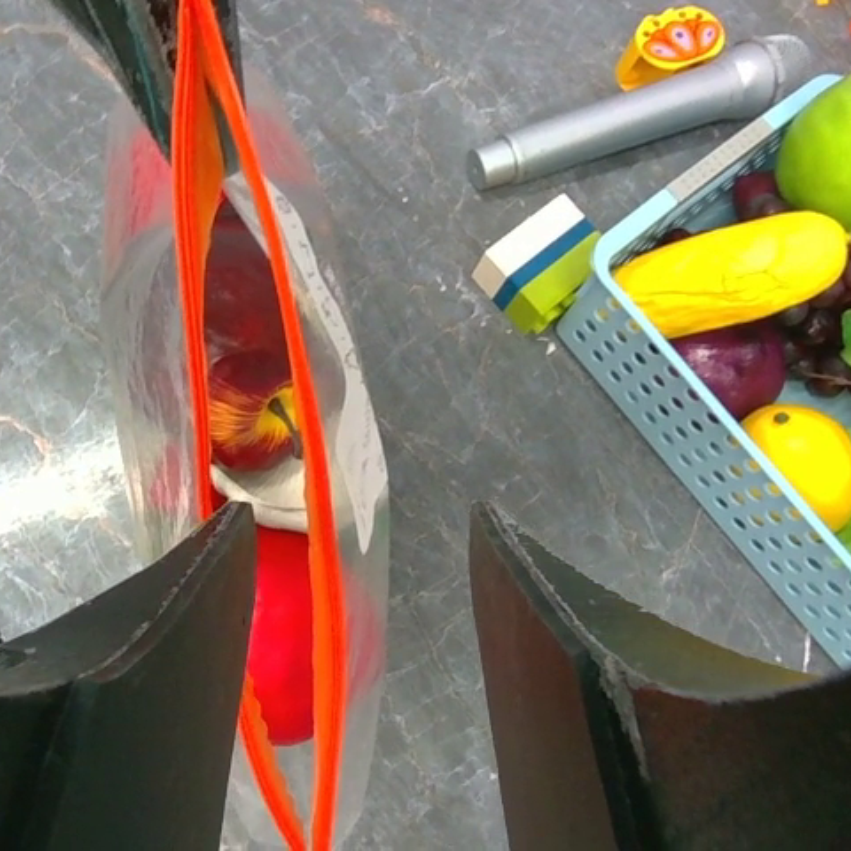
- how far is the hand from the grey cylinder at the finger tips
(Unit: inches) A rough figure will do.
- Around 16 in to the grey cylinder.
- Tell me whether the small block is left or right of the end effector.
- Right for the small block.
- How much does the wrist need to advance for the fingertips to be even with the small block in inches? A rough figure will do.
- The small block: 10 in.
